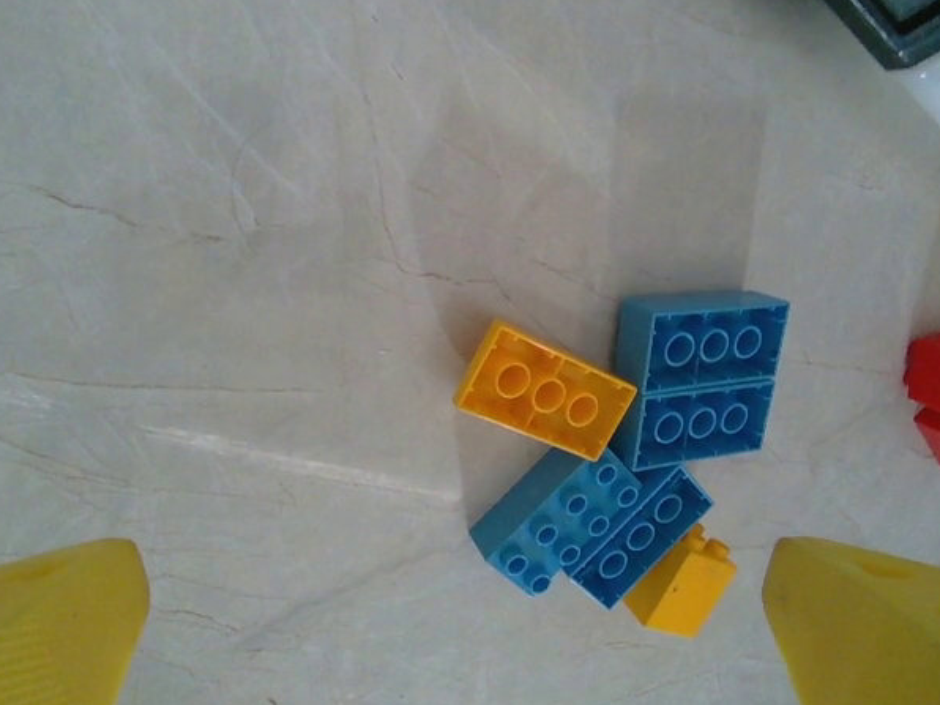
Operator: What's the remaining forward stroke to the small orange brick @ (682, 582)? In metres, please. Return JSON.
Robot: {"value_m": 0.117}
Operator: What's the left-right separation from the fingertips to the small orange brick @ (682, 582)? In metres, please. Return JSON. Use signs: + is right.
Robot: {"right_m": 0.096}
